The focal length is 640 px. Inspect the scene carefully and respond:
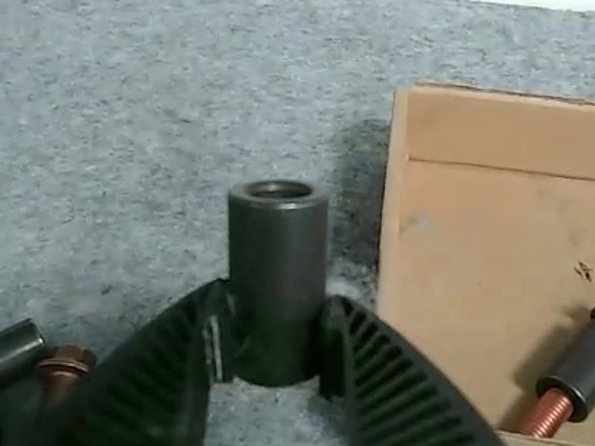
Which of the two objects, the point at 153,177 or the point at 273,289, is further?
the point at 153,177

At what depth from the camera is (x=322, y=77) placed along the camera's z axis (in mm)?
356

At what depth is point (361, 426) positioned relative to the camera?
0.093m

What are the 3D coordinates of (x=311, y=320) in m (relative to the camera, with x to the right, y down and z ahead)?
(0.003, 0.019, 0.124)

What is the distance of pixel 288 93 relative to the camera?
13.60 inches

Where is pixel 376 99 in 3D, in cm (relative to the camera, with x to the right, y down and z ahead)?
(4.3, -6.7, 34.5)

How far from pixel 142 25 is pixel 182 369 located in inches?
13.03

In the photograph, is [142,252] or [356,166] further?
[356,166]

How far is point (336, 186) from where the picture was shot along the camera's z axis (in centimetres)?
29.5

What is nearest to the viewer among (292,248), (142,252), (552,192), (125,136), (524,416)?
(292,248)

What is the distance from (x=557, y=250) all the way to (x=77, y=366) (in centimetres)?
19.1

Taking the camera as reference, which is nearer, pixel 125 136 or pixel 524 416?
pixel 524 416

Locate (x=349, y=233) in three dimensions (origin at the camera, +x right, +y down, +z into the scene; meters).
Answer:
(0.022, 0.005, 0.275)

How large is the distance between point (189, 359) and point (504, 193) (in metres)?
0.222

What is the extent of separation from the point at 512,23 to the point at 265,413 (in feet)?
1.005

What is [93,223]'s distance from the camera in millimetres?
275

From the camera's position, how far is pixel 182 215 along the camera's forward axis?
280mm

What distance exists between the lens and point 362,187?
295 mm

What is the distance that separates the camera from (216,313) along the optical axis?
0.383 feet

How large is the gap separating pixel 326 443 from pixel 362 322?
0.105 meters

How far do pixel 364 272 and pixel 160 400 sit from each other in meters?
0.172

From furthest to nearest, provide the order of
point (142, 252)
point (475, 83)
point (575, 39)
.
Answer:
point (575, 39) > point (475, 83) > point (142, 252)

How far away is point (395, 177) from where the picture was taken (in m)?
0.239
